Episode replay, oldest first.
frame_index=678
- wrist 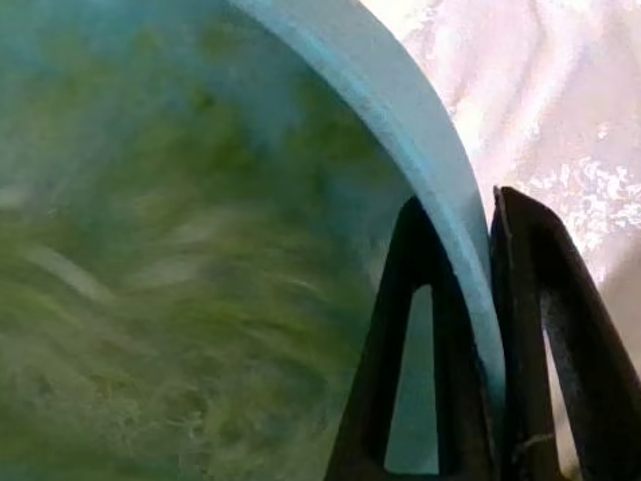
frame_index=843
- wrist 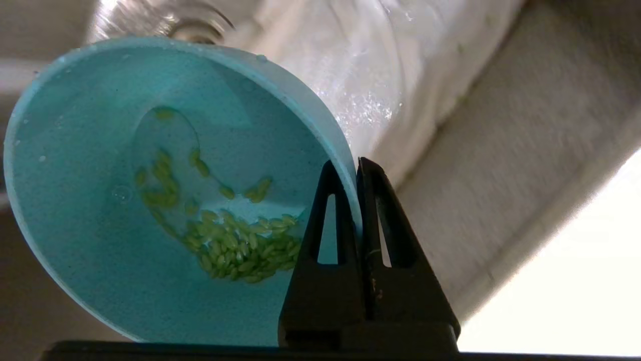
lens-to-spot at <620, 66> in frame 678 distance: 37.1 cm
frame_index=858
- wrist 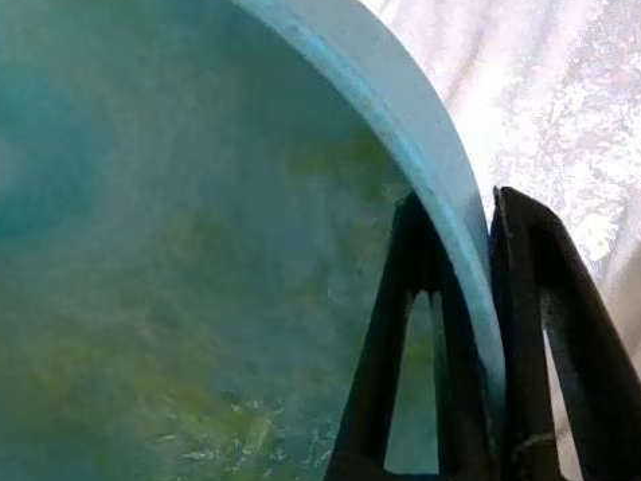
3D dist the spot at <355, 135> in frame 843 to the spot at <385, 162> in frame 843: 4.7 cm
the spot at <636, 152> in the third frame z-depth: 34.8 cm
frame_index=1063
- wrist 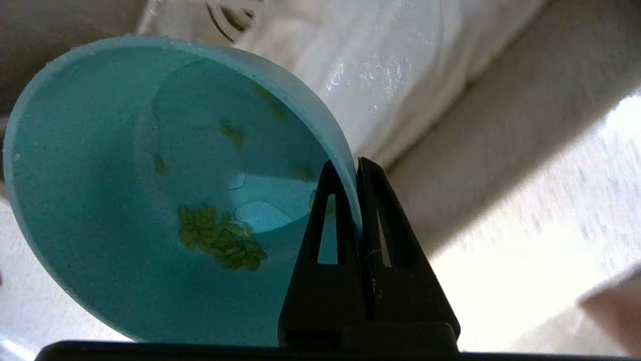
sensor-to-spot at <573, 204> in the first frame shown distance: 37.9 cm
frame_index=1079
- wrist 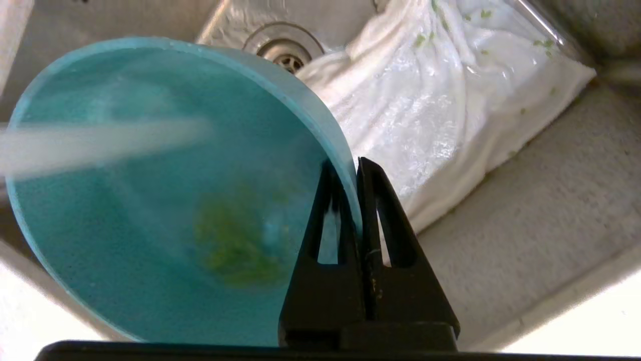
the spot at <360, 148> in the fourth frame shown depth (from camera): 41.4 cm
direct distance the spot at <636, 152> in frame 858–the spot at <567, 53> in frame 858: 5.0 cm
